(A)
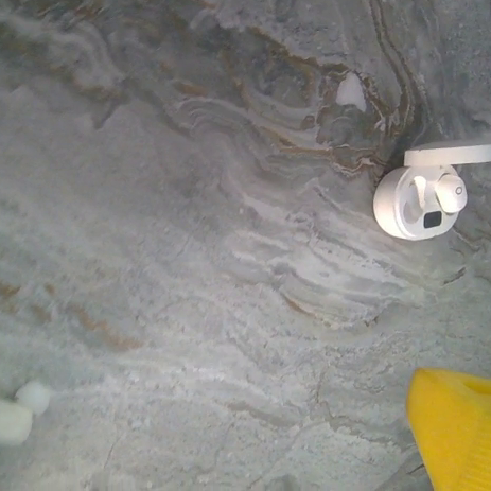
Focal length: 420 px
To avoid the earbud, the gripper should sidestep left.
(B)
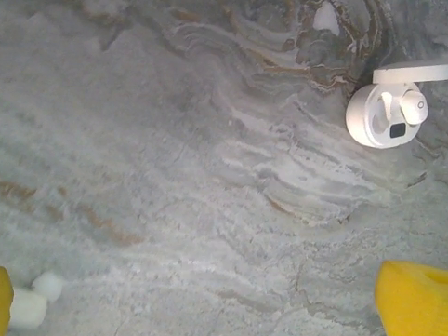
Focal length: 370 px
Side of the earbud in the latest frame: right.
